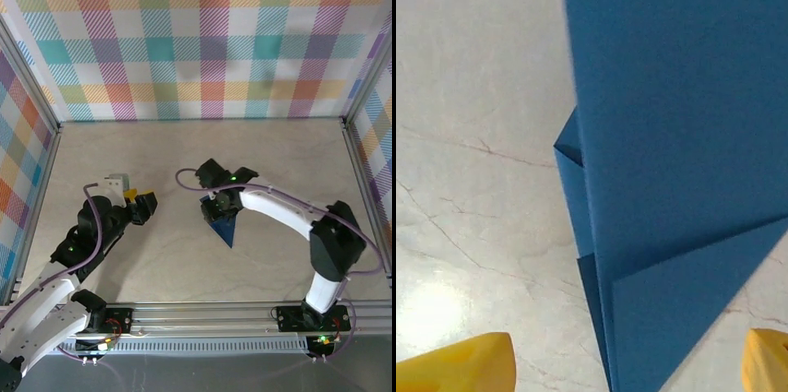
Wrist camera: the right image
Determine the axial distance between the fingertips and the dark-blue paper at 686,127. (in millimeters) 86 mm.
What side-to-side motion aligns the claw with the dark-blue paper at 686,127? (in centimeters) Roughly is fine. Right by 2 cm.
